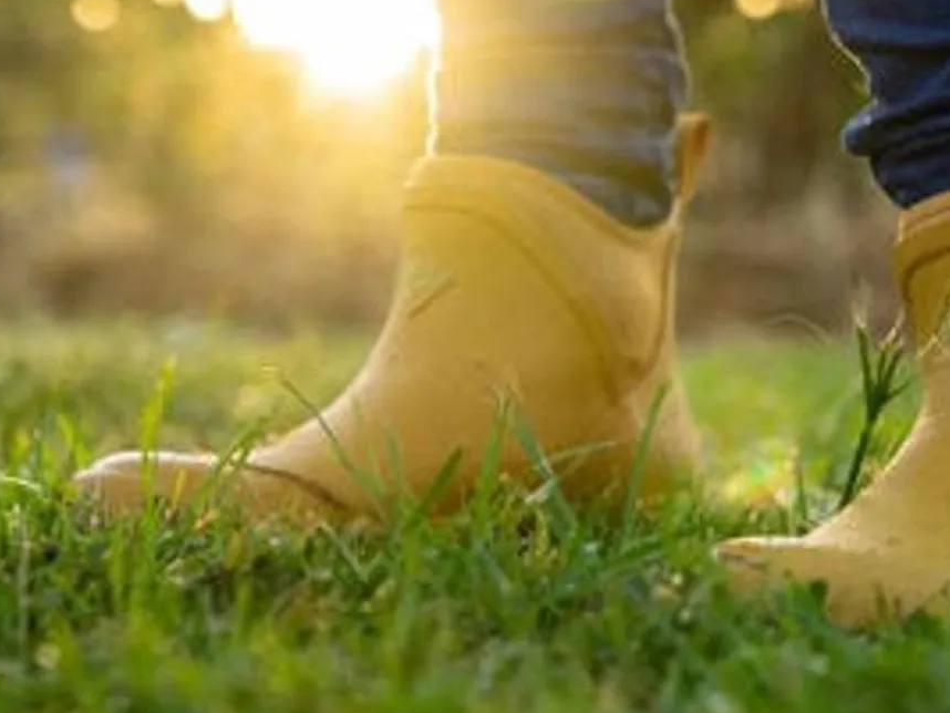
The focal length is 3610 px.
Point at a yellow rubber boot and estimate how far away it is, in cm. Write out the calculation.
Location: (482, 359)
Edge pixels: (121, 507), (673, 261)
Size in pixels = √((673 - 121)² + (507 - 261)²) = 604 px
Real size ≈ 27.7 cm
Depth = focal length · real size / size in pixels = 3610 · 27.7 / 604 = 165.6 cm
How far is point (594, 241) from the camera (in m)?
1.653
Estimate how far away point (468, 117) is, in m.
1.690
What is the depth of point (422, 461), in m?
1.632
